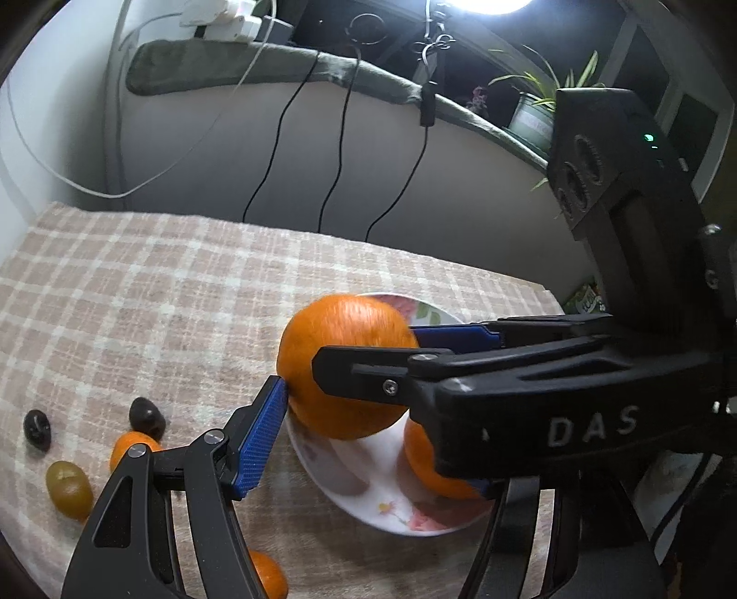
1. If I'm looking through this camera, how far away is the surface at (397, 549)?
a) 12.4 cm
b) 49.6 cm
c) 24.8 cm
a)
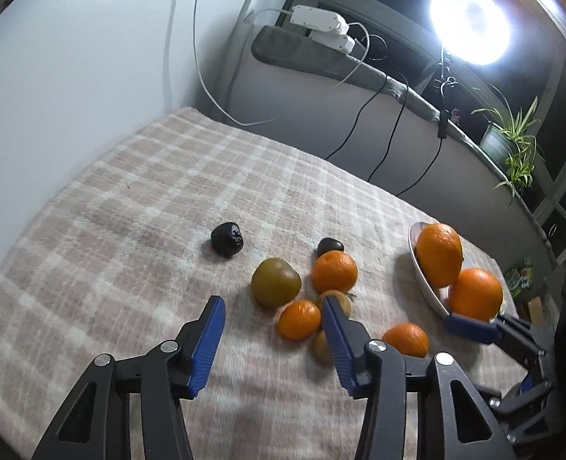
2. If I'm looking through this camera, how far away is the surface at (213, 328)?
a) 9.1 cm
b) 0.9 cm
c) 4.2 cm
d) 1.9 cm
a)
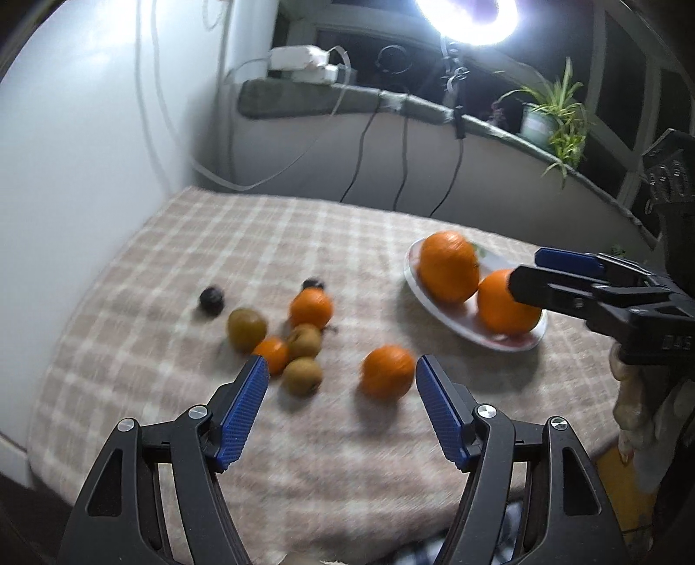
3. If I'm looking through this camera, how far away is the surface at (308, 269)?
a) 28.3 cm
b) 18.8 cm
a)
